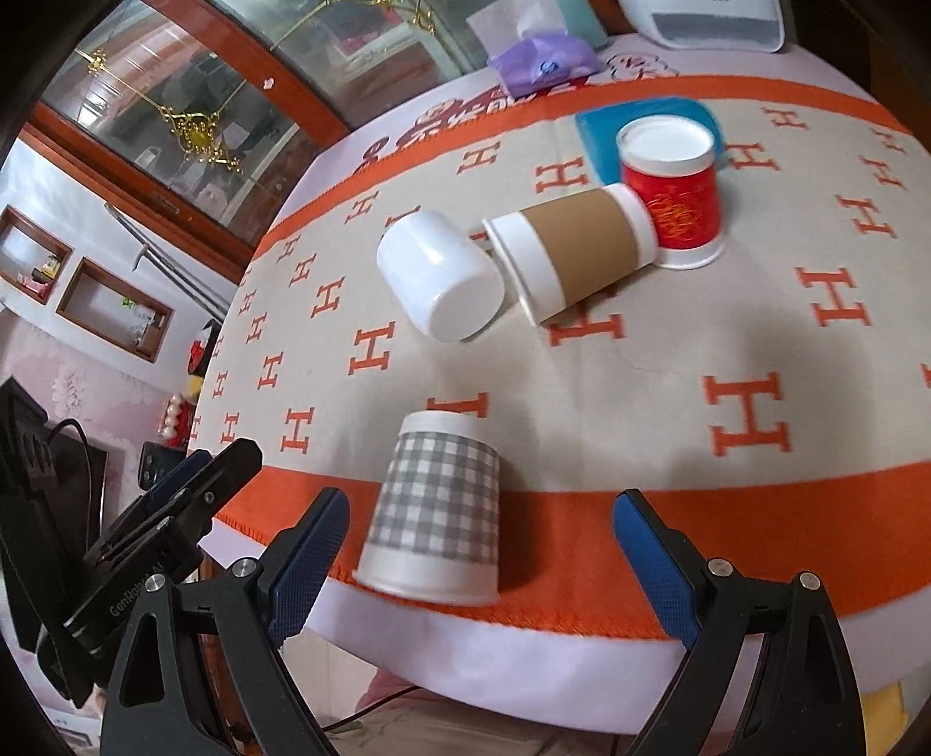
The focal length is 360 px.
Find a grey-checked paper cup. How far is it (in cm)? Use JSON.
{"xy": [437, 512], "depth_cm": 14.5}
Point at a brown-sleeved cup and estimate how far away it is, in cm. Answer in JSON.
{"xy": [576, 250], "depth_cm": 16.4}
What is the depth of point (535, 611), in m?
0.163
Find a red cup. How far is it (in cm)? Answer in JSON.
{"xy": [675, 198], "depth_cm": 14.5}
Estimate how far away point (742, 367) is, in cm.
15.4
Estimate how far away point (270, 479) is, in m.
0.303
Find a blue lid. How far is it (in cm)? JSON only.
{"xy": [603, 139], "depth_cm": 18.0}
